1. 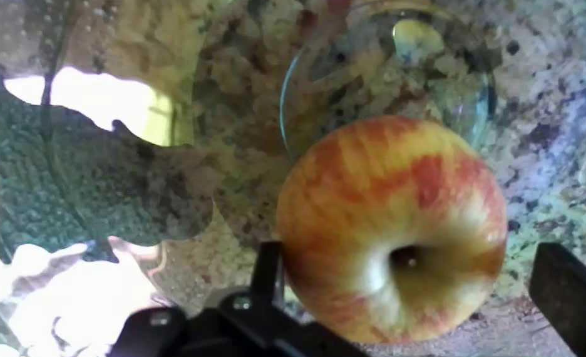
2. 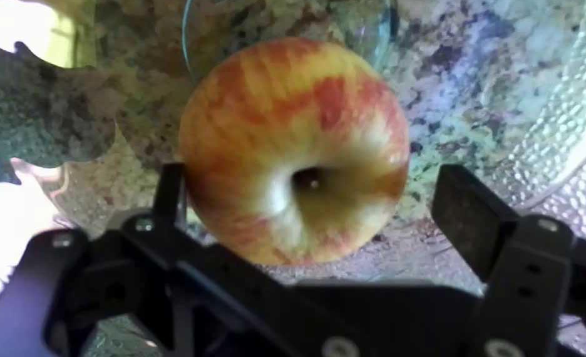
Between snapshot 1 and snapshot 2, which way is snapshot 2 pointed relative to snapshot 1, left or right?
right
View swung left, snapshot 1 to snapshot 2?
no
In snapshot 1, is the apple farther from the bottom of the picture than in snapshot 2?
no
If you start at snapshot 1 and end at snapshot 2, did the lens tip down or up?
down
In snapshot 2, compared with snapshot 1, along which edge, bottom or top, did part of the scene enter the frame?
bottom
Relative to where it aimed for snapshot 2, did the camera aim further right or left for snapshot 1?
left
